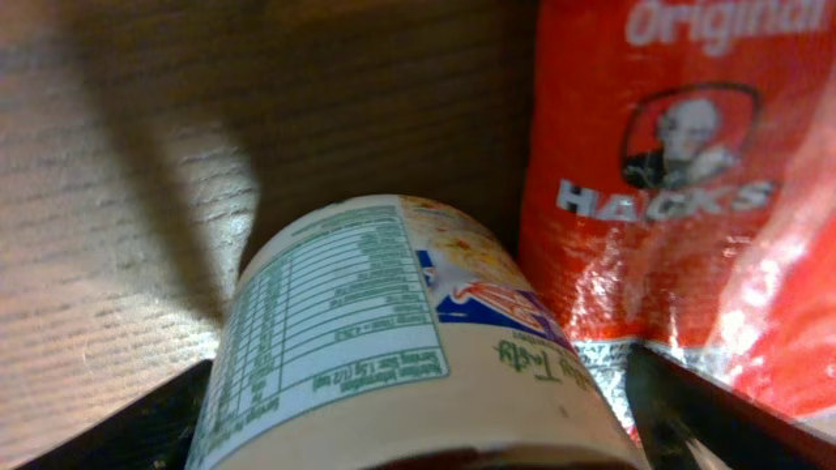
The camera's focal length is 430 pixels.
(1) side-to-side offset of the red snack packet at (683, 82) from fingertips
Answer in millimetres. Number only. Use signs: + is right.
Solution: +38
(2) In the gripper's own coordinates, how far up or down is the red snack packet at (683, 82) from its approach axis (millimetres)? Number only. Use signs: + is down.
Solution: -66
